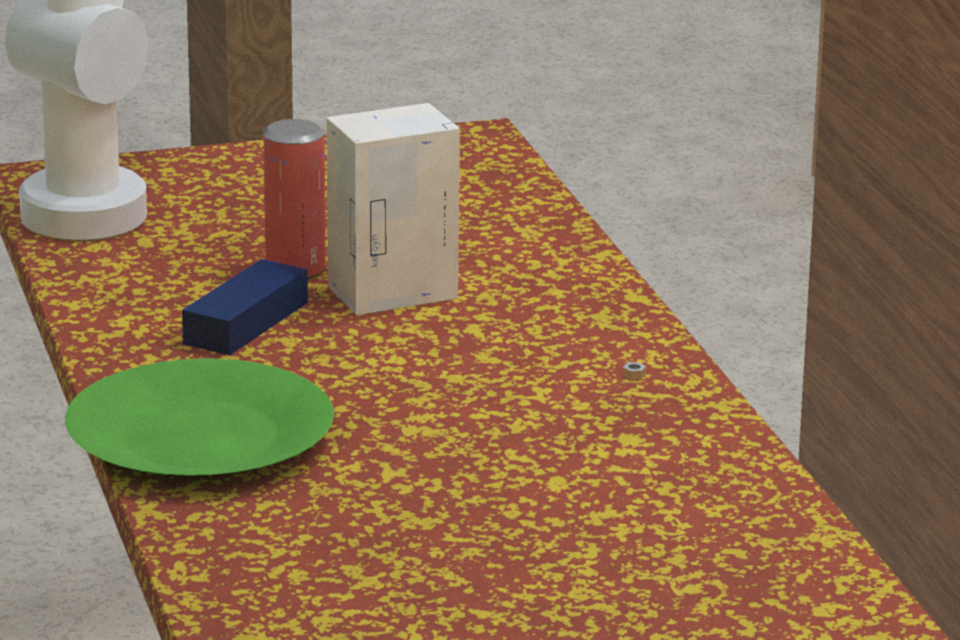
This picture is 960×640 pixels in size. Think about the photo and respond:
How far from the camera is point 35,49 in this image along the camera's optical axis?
2819mm

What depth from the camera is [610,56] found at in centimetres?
530.9

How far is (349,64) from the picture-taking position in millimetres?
5258

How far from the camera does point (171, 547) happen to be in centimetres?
233.7

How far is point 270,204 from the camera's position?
276.7cm

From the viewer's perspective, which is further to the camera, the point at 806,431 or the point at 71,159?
the point at 806,431

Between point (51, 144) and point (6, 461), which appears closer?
point (51, 144)

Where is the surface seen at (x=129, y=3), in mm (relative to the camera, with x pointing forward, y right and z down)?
(5534, -608, -549)

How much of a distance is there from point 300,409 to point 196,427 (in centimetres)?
8.3

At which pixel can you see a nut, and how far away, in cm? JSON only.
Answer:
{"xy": [634, 371], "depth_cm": 260.8}

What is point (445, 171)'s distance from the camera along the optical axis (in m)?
2.705

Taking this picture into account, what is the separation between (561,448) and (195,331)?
352mm

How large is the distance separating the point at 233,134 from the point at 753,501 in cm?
187.0

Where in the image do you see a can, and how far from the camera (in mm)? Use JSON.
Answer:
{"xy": [295, 194], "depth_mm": 2754}

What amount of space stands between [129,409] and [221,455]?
0.107 meters

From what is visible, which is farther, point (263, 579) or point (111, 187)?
point (111, 187)

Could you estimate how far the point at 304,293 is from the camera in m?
2.738

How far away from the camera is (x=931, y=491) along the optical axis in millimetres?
3097

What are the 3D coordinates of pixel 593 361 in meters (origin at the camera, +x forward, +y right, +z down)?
(2.644, 0.094, 0.034)
